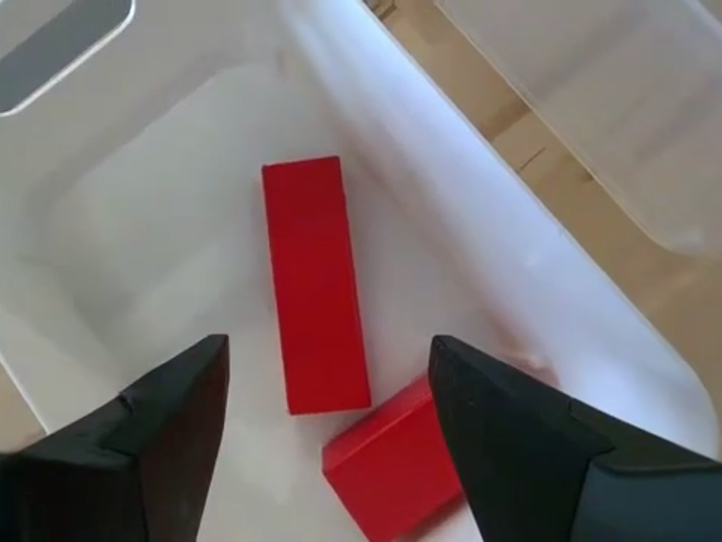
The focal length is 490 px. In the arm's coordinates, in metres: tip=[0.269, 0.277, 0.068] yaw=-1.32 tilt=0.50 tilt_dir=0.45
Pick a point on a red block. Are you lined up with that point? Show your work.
Red block: at (388, 455)
Where the gripper would land: (342, 355)
Offset right in the image: about 0.015 m
Offset up in the image: about -0.032 m
Image right, in the arm's axes = (cos(yaw), sin(yaw)) = (cos(-1.32), sin(-1.32)) = (0.248, -0.969)
Image up, in the arm's axes = (-sin(yaw), cos(yaw)) = (0.969, 0.248)
Move = offset right * image right + offset up * image up = 0.015 * (0.248, -0.969) + (-0.032) * (0.969, 0.248) = (-0.027, -0.022) m
New position = tip + move = (0.269, 0.277) + (-0.027, -0.022) = (0.242, 0.255) m
Length of the move = sqrt((-0.027)^2 + (-0.022)^2) = 0.035 m
Lined up (within 0.02 m)? 0.035 >= 0.02, so no
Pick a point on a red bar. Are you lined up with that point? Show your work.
Red bar: at (313, 282)
Where the gripper would land: (342, 355)
Offset right in the image: about -0.010 m
Offset up in the image: about 0.026 m
Image right, in the arm's axes = (cos(yaw), sin(yaw)) = (cos(-1.32), sin(-1.32)) = (0.248, -0.969)
Image up, in the arm's axes = (-sin(yaw), cos(yaw)) = (0.969, 0.248)
Move = offset right * image right + offset up * image up = -0.010 * (0.248, -0.969) + 0.026 * (0.969, 0.248) = (0.023, 0.016) m
New position = tip + move = (0.269, 0.277) + (0.023, 0.016) = (0.292, 0.293) m
Length of the move = sqrt(0.023^2 + 0.016^2) = 0.028 m
Lined up (within 0.02 m)? 0.028 >= 0.02, so no
